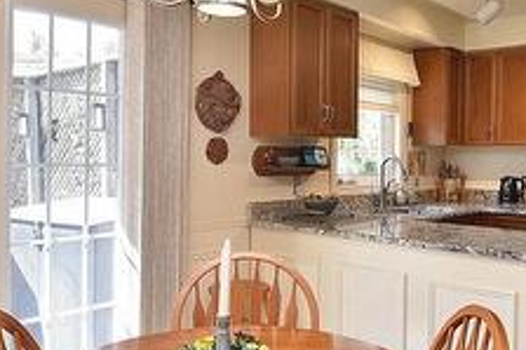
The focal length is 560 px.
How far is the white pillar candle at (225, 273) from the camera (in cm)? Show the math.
Edge pixels: (225, 238), (224, 318)
Actual size: about 19.5 cm
Apparent size = sqrt((225 - 224)^2 + (318 - 238)^2) = 80 px
Distance = focal length * actual size / apparent size = 560 * 19.5 / 80 = 136.5 cm
